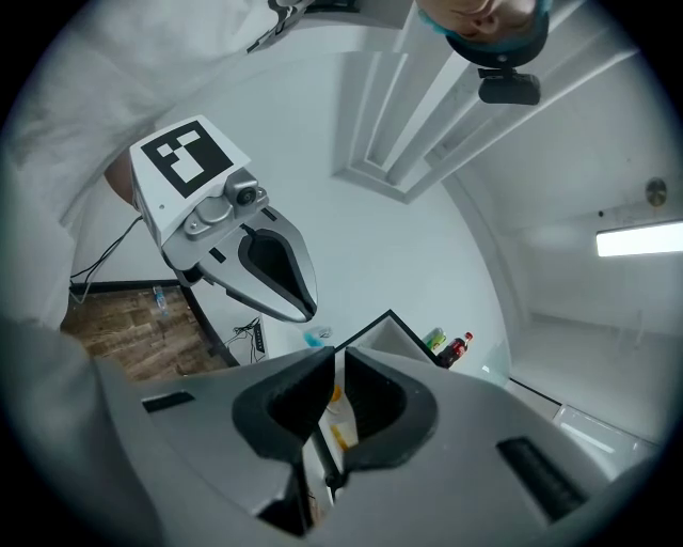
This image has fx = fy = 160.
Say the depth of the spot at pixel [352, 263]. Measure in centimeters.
114.3 cm
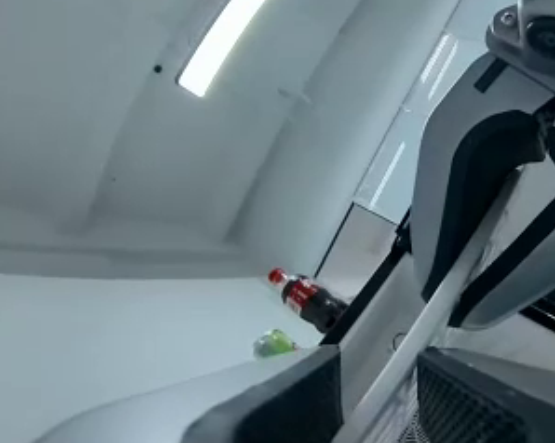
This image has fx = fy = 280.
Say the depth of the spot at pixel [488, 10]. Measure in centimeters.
202.2 cm
